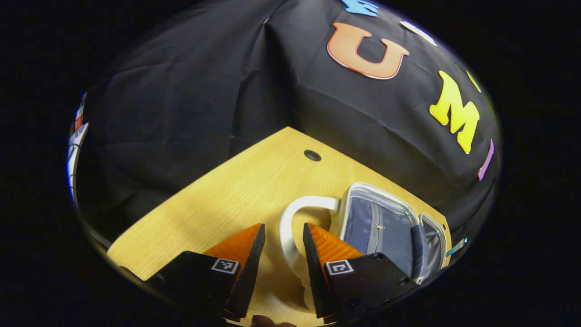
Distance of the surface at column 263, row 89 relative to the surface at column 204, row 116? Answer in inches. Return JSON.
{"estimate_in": 9.8}
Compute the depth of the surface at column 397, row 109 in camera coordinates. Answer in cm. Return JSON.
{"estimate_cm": 34.6}
